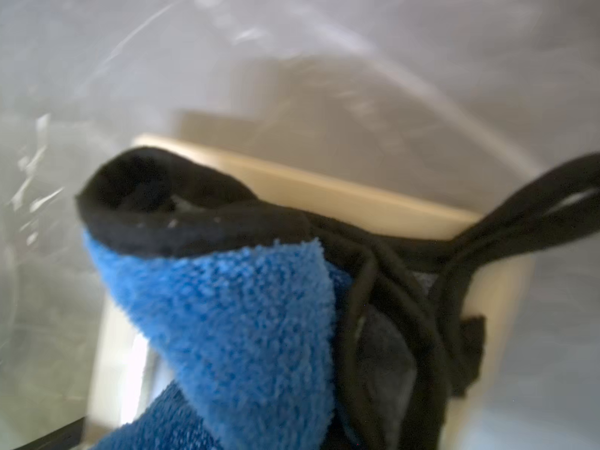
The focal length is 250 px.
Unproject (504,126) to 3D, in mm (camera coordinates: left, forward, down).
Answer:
(-70, 94, -32)

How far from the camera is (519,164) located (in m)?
0.093

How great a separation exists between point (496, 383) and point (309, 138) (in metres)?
0.110

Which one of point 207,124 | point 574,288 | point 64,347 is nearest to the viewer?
point 574,288

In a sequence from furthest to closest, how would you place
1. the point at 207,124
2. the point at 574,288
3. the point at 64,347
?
the point at 64,347 → the point at 207,124 → the point at 574,288

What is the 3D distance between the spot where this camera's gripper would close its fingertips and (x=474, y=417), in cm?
7.3

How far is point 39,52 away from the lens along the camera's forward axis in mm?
145

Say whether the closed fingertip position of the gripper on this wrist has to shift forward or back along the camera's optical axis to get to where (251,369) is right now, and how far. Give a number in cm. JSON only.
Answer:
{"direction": "back", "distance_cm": 4.6}

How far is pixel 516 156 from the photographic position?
9.3 centimetres

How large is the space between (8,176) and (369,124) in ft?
0.762

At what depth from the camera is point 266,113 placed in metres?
0.112

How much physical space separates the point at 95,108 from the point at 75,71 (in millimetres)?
27

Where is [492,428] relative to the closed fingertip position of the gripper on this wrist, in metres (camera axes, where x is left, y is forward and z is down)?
(-0.076, 0.002, 0.018)

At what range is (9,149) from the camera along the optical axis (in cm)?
15.5

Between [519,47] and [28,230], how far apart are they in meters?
0.269

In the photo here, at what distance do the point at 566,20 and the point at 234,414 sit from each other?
144mm

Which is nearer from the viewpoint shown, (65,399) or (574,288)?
(574,288)

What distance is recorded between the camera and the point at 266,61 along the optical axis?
0.365ft

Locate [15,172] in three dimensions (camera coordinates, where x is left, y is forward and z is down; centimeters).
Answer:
(19.1, 15.4, -3.3)

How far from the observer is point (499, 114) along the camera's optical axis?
0.094 meters

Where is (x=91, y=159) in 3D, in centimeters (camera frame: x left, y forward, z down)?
(12.2, 13.8, -3.6)

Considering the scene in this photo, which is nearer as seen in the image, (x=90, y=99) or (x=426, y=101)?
(x=426, y=101)

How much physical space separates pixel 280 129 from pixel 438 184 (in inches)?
2.59

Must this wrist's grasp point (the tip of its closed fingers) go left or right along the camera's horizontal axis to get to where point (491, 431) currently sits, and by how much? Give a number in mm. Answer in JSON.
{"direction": "right", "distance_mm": 76}

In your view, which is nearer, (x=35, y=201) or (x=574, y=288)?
(x=574, y=288)

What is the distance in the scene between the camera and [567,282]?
0.299ft

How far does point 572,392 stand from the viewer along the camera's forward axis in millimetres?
92
